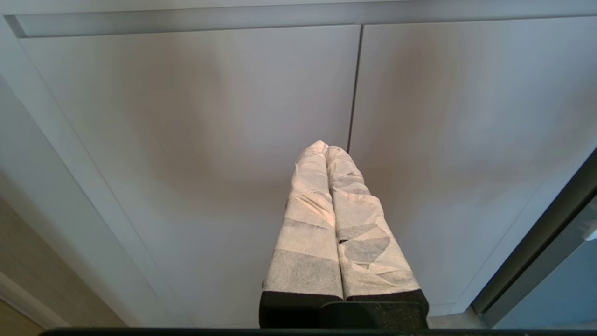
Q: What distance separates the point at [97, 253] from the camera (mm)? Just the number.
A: 633
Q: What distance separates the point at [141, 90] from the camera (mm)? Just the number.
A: 458
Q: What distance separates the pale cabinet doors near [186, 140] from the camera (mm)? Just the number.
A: 527
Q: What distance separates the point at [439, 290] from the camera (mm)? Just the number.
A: 1038
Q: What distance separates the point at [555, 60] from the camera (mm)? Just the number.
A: 496
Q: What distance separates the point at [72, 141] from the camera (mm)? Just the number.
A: 506
